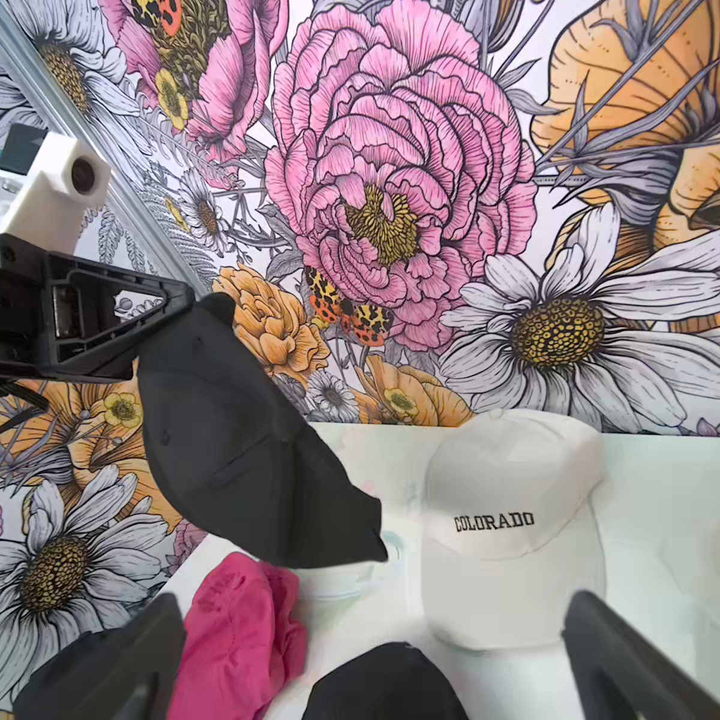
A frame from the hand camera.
### open gripper how much for the resting black cap at (246, 468) (cm)?
8.5 cm

### Which one is more in the foreground, the cloth at (246, 646) or the resting black cap at (246, 468)?
the resting black cap

### How far is it from the resting black cap at (246, 468) over to the cloth at (246, 646) (cm)?
28.0 cm

